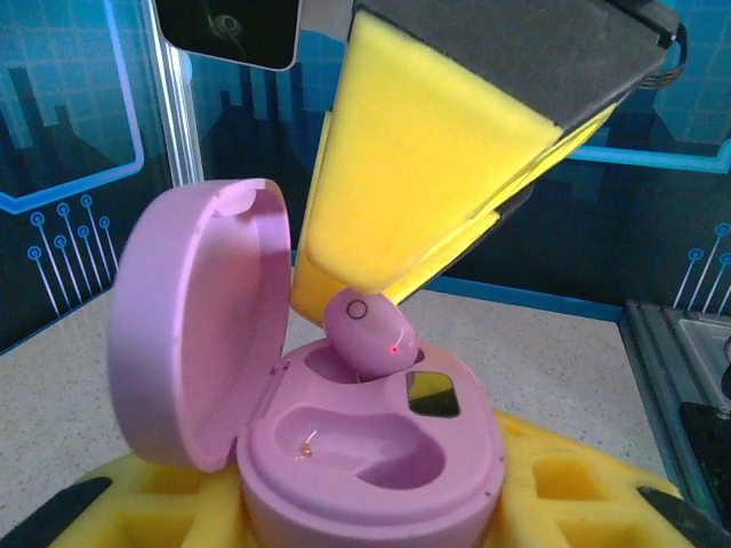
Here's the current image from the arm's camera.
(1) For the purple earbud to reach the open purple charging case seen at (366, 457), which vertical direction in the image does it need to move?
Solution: down
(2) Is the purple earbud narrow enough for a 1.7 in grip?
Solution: Yes
